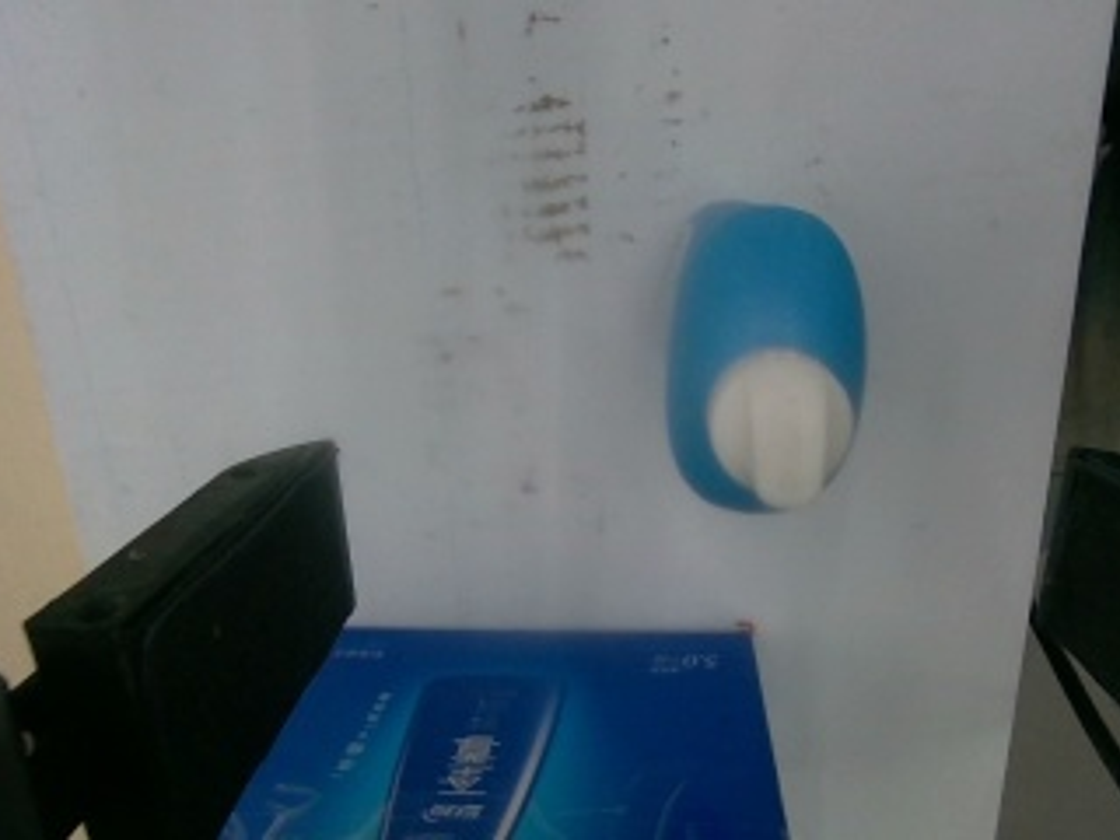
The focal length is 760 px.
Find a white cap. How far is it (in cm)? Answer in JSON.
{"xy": [778, 404], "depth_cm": 16.9}
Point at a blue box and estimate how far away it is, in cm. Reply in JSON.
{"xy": [470, 733], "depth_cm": 32.6}
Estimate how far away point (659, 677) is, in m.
0.361
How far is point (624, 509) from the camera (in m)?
0.384
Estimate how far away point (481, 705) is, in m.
0.343
